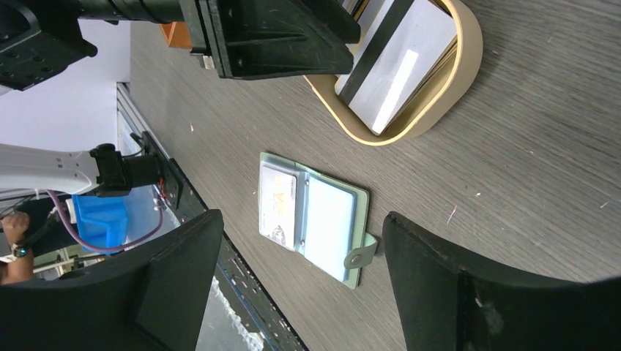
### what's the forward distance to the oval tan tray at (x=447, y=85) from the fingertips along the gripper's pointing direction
6.8 cm

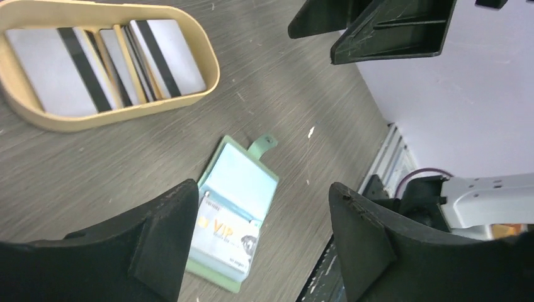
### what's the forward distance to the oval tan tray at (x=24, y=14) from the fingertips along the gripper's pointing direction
14.2 cm

